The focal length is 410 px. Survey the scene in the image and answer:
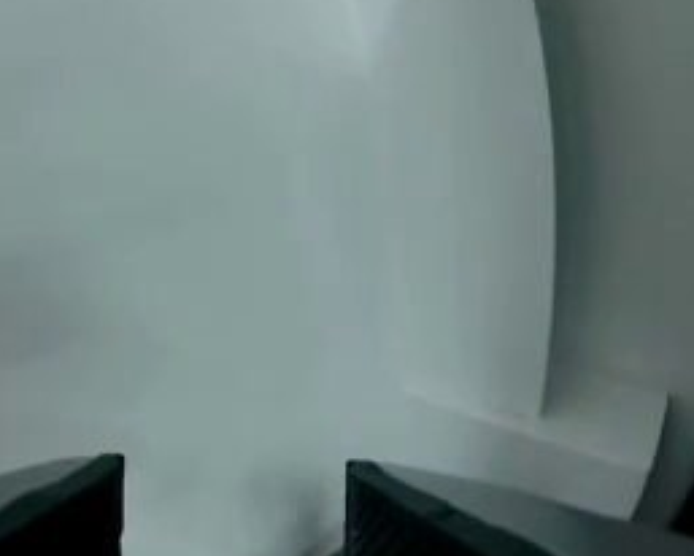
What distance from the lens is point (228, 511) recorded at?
0.963ft

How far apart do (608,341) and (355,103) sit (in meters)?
0.316

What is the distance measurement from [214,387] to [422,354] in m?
0.221

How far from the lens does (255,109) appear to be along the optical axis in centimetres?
26.7

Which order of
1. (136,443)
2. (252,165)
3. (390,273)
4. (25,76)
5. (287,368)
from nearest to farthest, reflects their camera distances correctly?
(25,76)
(136,443)
(252,165)
(287,368)
(390,273)

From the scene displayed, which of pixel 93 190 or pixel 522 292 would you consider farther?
pixel 522 292

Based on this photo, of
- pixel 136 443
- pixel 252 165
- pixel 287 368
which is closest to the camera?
pixel 136 443

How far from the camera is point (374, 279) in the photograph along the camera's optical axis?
0.386 meters

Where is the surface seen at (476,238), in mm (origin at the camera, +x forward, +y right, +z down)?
(338, 106, -31)

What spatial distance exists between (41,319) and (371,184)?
0.935 ft

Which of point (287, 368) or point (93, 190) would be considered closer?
point (93, 190)

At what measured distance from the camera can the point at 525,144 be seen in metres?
0.287

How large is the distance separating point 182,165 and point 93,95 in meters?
0.068

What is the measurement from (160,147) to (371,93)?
0.196m

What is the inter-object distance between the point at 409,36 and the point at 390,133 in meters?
0.081

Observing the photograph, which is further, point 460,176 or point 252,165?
point 460,176

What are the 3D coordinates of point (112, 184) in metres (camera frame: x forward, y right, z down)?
(0.198, -0.129, -0.053)

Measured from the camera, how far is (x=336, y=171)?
0.335 metres

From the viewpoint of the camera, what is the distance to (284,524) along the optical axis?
0.348m

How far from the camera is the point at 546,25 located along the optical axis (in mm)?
291

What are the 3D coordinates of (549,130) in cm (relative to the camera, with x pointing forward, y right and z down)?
(27.3, 14.3, -9.8)

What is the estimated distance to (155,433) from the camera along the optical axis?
0.235 m

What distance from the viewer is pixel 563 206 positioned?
33.1 cm
